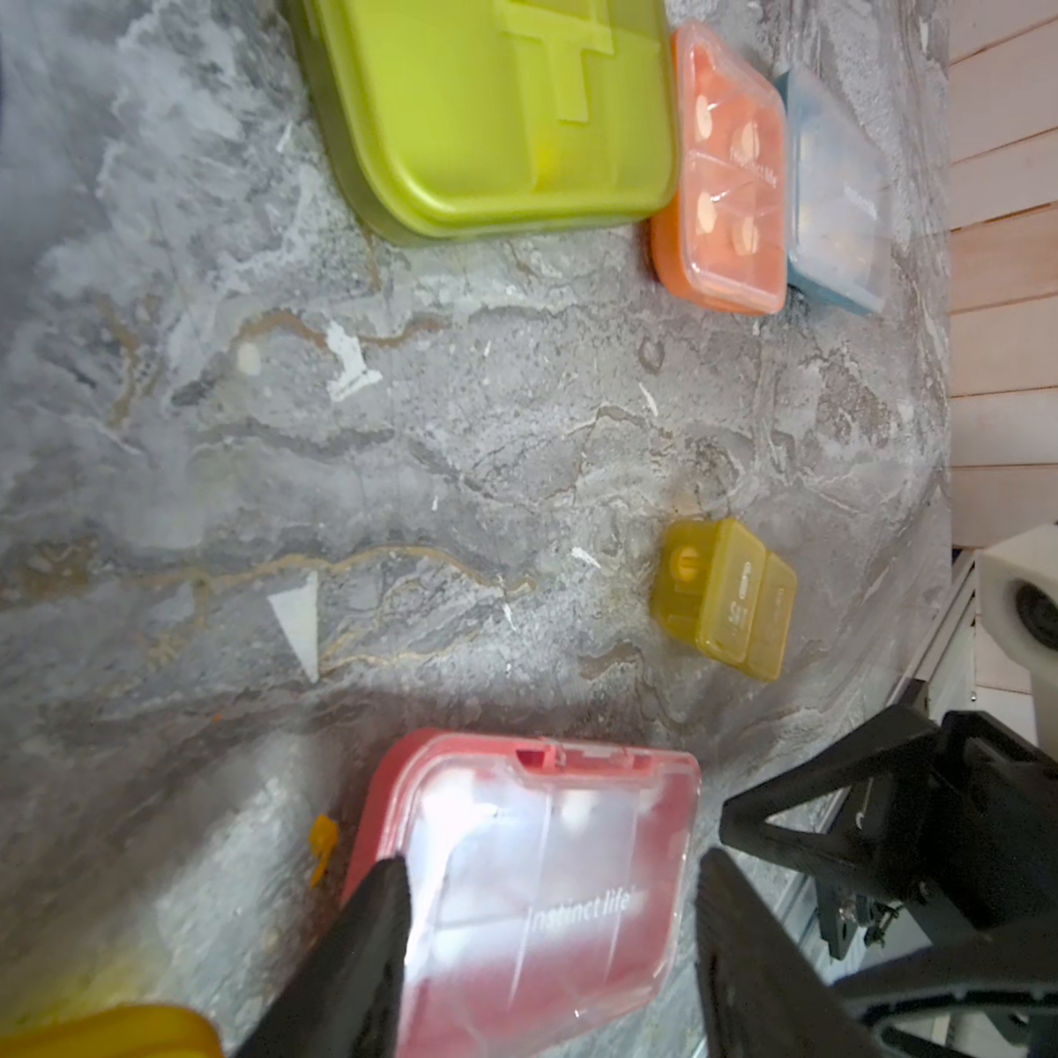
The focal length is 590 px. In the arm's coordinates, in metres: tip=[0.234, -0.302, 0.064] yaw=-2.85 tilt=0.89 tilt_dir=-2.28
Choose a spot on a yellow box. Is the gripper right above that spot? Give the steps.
Yellow box: at (722, 604)
Spot straight below the gripper: (427, 804)
Gap right in the image ~ 0.101 m
Gap up in the image ~ 0.029 m
Image right, in the arm's axes = (cos(yaw), sin(yaw)) = (cos(-2.85), sin(-2.85)) = (-0.958, -0.287)
Image up, in the arm's axes = (-sin(yaw), cos(yaw)) = (0.287, -0.958)
Move = gap right * image right + gap up * image up = 0.101 * (-0.958, -0.287) + 0.029 * (0.287, -0.958) = (-0.088, -0.057) m
New position = tip + move = (0.234, -0.302) + (-0.088, -0.057) = (0.146, -0.359) m
Distance to move = sqrt((-0.088)**2 + (-0.057)**2) = 0.105 m
Lined up (within 0.02 m)? 0.105 >= 0.02, so no
